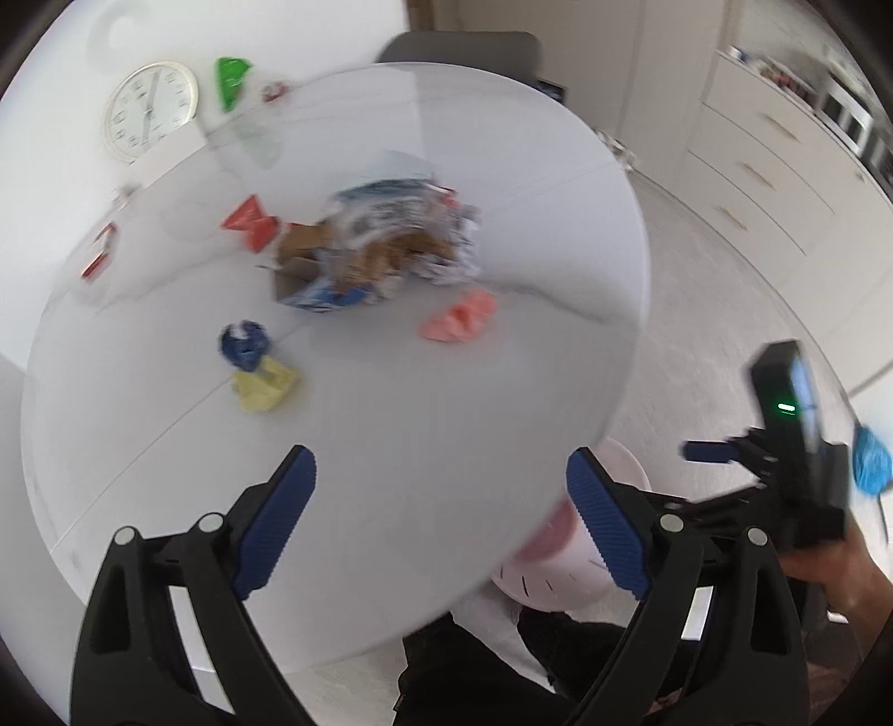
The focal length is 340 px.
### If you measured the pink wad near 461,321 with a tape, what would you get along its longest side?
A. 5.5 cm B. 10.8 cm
A.

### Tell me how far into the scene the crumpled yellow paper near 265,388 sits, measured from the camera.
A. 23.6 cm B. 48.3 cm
A.

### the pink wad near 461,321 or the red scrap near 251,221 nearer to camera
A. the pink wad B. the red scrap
A.

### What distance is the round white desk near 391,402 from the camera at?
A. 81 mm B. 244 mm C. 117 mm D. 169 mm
B.

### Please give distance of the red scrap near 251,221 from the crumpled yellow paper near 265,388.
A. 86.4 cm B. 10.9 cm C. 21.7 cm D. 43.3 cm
C.

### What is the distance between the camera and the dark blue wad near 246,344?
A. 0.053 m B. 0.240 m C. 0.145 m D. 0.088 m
B.

